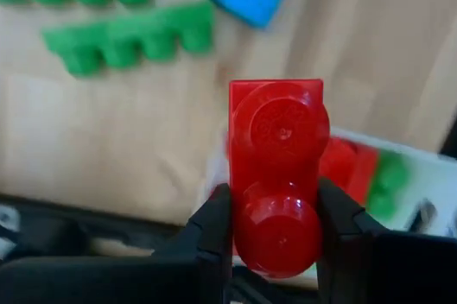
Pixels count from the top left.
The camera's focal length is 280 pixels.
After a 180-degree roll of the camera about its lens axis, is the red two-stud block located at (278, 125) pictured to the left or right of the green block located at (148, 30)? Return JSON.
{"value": "left"}
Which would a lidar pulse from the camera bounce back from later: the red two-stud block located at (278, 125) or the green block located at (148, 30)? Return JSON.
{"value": "the green block"}
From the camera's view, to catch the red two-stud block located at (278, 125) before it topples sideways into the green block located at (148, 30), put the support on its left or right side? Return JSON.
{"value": "left"}
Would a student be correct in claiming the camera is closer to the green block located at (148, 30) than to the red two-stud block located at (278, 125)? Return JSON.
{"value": "no"}
